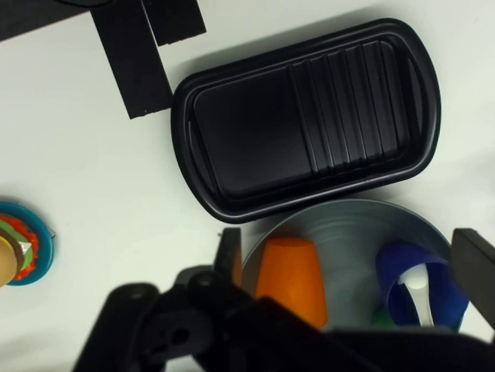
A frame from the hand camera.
Q1. With the grey plate @ (x=352, y=204) as the goal, is the required motion of the black tray @ (x=257, y=132) to the left or to the right in the image?
A1. Right

Q2. Is the black tray @ (x=257, y=132) less than 30 centimeters in width? (Y/N)
A2. Y

Q3. Given the orange cup @ (x=293, y=281), is the blue cup @ (x=397, y=264) left or right of it in the image?
A3. Right

